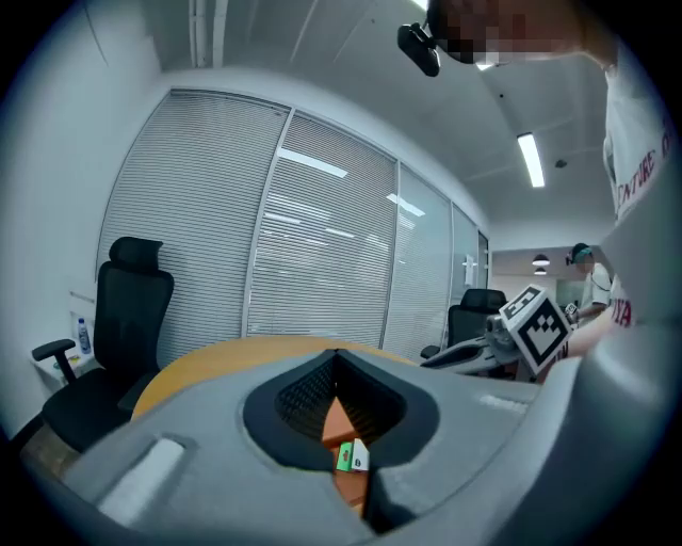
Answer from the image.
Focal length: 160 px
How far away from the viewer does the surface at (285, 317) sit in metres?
0.972 m
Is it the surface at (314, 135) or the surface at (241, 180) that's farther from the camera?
The surface at (314, 135)
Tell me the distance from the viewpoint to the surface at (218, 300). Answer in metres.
0.803 m
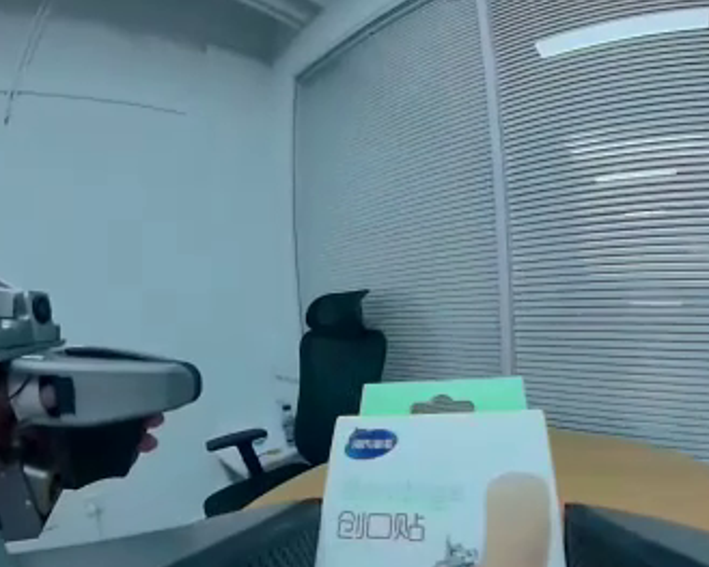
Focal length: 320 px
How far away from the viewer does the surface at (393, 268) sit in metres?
1.280 m
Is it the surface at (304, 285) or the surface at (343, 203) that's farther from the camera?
The surface at (304, 285)
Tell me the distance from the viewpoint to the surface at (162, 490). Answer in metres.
1.390 m
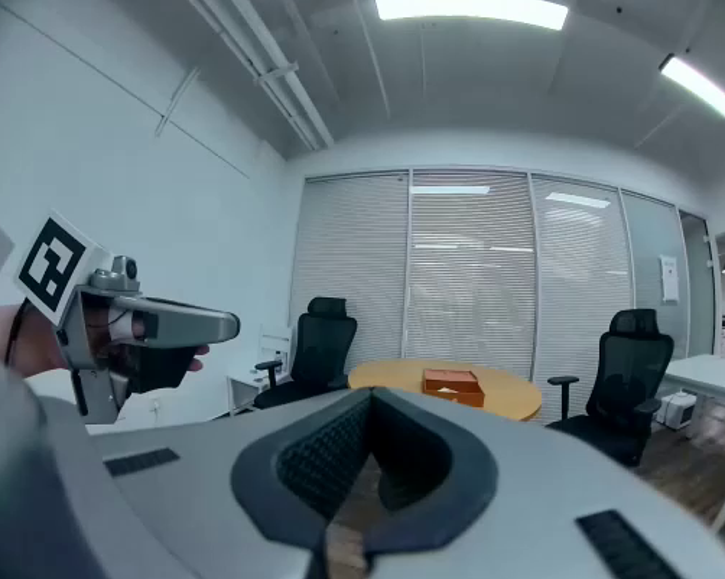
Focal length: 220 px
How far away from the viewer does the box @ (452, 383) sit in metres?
0.879 m
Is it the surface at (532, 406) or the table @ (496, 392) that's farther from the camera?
The table @ (496, 392)
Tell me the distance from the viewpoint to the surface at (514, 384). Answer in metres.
0.957 m
